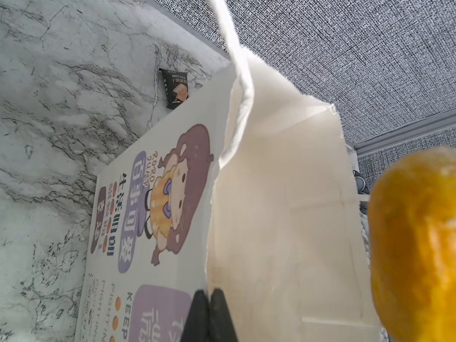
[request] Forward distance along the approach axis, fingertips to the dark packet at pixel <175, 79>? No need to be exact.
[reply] 0.41 metres.
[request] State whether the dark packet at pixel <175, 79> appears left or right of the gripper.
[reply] Left.
